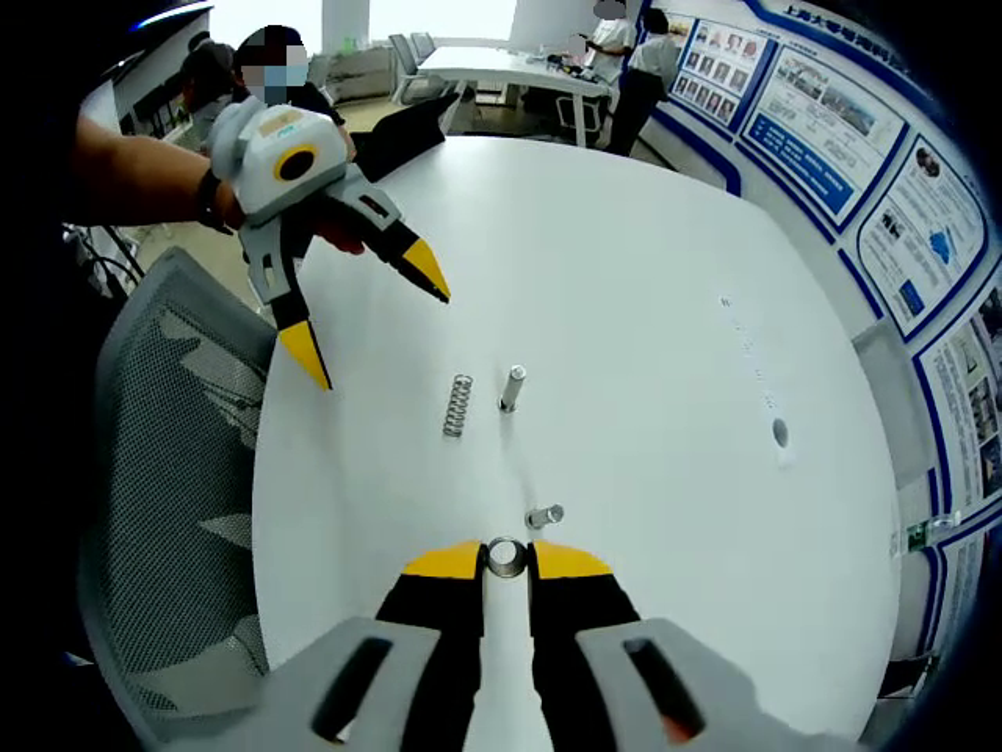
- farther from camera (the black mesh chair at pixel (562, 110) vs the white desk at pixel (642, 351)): The black mesh chair
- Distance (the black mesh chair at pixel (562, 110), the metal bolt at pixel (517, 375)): 230 cm
